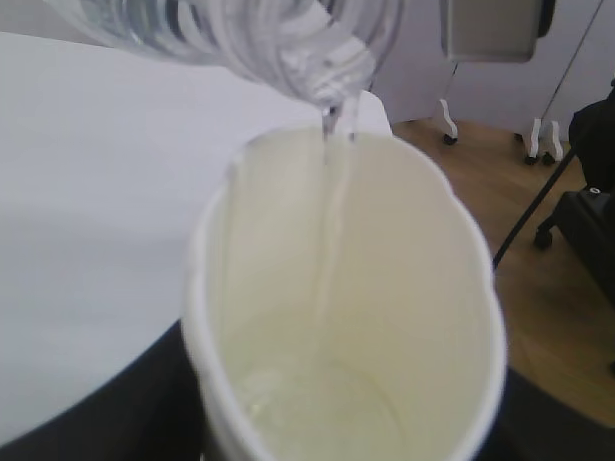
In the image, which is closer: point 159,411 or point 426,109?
point 159,411

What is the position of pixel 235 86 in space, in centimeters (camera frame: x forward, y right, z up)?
(46.1, -6.8, 13.6)

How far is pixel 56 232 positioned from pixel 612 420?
3.796 feet

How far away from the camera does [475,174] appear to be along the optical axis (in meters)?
1.721

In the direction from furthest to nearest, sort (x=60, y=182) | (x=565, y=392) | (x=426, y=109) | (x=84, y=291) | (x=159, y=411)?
1. (x=426, y=109)
2. (x=565, y=392)
3. (x=60, y=182)
4. (x=84, y=291)
5. (x=159, y=411)

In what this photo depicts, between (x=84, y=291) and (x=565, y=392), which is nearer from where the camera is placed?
(x=84, y=291)

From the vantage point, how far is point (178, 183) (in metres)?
0.336

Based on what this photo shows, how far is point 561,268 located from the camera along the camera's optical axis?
1399mm

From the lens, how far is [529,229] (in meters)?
1.514

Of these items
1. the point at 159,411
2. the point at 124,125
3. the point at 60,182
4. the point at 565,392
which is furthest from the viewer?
the point at 565,392

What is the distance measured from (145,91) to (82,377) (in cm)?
27.7

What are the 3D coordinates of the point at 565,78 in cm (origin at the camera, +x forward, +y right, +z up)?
(184.9, 97.0, 57.2)

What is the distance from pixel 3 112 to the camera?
1.181 ft

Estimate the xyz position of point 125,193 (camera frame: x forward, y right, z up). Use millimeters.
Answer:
(318, -117, 24)

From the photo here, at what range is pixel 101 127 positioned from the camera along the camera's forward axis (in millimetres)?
369

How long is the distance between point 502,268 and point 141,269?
4.105ft

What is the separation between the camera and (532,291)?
1.304m

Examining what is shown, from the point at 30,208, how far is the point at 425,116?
69.50 inches

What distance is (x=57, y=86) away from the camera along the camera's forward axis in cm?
40.2

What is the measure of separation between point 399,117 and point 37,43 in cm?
155.6

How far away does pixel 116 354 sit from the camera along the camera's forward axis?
23.2cm

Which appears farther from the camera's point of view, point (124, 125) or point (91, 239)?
point (124, 125)

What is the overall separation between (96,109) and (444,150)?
5.203ft
